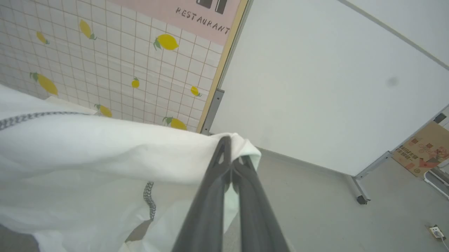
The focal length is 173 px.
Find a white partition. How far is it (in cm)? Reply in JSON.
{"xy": [315, 87], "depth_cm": 84.3}
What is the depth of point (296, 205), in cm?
96.8
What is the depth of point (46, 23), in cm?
56.6
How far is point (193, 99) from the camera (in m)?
0.718
